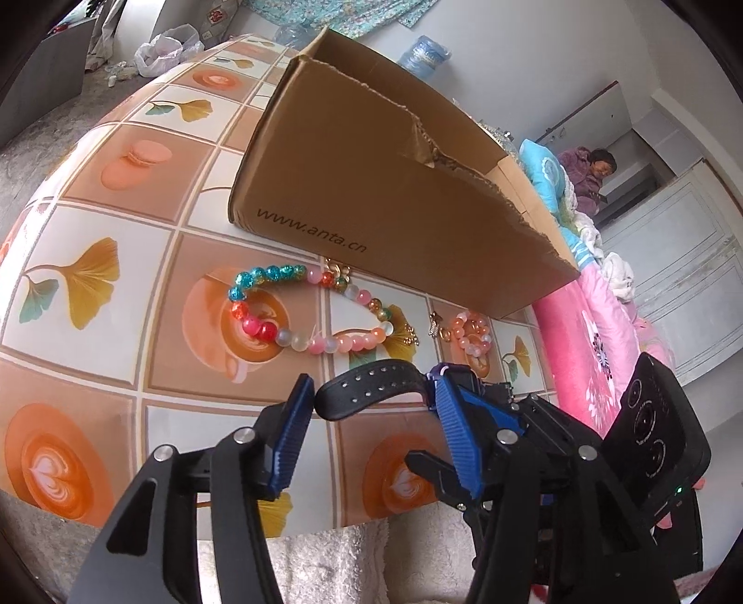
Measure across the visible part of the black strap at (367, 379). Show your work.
True size ≈ 1.7 cm
Edges: (364, 364), (372, 404)
Size in pixels = sqrt((372 - 364)^2 + (404 - 364)^2) = 41 px
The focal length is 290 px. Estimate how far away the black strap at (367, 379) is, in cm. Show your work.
Depth = focal length * true size / size in pixels = 290 * 1.7 / 41 = 12.0 cm
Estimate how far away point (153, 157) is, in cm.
13.9
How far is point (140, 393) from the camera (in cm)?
9.4
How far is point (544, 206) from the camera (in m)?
0.282
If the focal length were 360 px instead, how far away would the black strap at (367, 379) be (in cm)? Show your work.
Depth = focal length * true size / size in pixels = 360 * 1.7 / 41 = 14.9 cm
